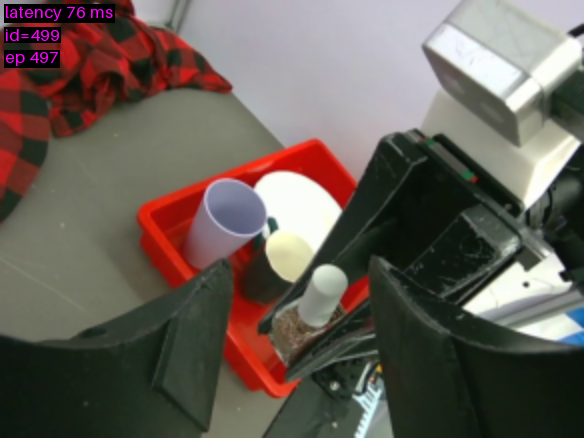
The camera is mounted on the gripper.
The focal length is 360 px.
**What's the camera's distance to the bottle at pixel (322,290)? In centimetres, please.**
14.7 cm.

